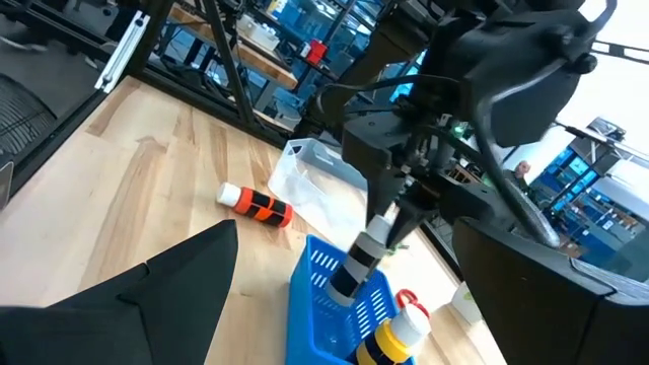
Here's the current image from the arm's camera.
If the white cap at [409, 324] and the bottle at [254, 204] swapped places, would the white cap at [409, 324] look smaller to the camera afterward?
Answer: Yes
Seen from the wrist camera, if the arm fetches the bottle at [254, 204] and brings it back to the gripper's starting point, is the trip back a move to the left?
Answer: No
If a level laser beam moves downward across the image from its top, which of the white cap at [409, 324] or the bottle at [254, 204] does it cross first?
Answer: The bottle
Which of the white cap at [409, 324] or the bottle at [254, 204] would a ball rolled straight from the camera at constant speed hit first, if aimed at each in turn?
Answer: The white cap
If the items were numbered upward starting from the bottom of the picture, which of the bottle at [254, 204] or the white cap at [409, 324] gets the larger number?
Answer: The bottle
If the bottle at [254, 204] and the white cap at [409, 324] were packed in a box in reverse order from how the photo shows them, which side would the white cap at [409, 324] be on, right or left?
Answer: Left
